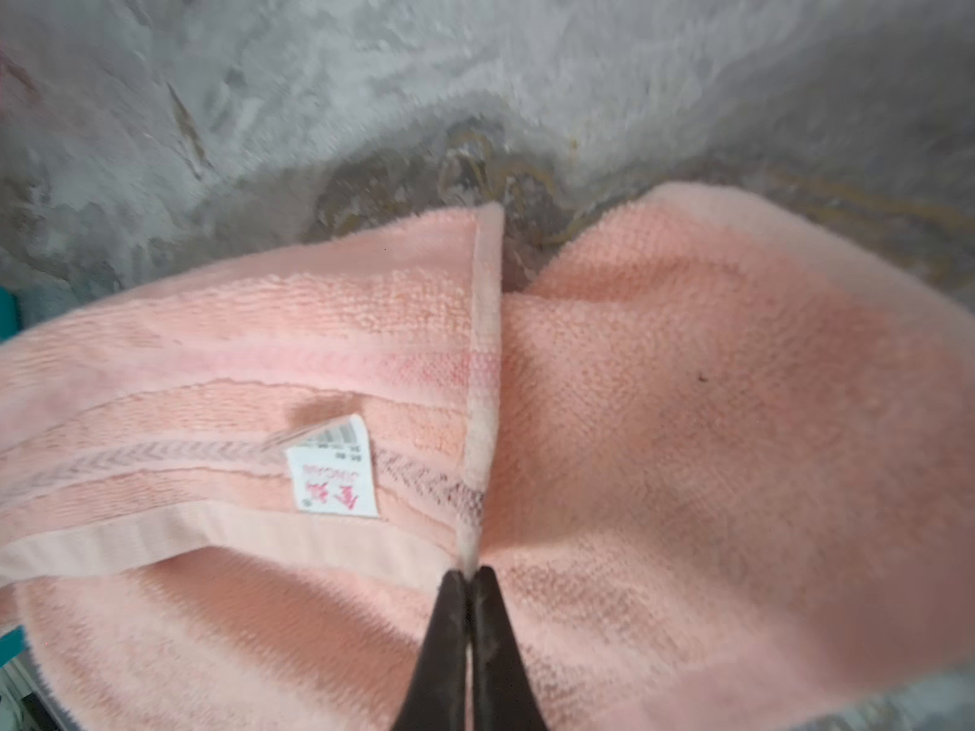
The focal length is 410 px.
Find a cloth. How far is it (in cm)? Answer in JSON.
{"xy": [768, 508], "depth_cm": 8.1}
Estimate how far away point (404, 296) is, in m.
0.093
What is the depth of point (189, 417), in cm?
13.1
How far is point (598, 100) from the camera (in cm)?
10.3
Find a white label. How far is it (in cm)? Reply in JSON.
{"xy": [329, 460], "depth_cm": 11.3}
